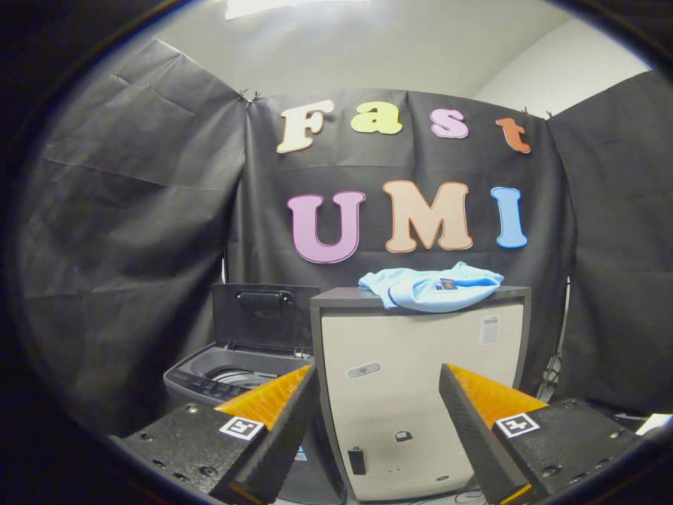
The light blue clothes located at (432, 287) is how far from the camera?
a) 23 cm
b) 11 cm
c) 35 cm
d) 16 cm
c)
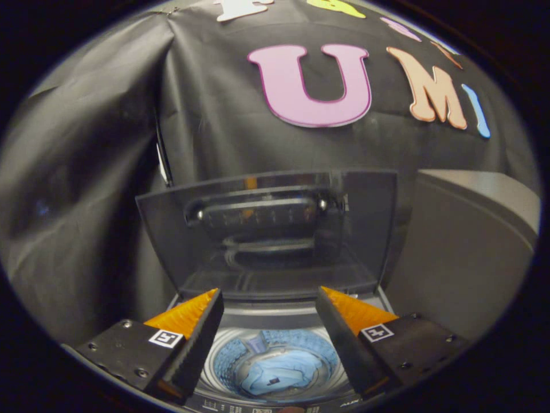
The washing machine located at (272, 315) is how far from the camera?
a) 12 cm
b) 24 cm
b)
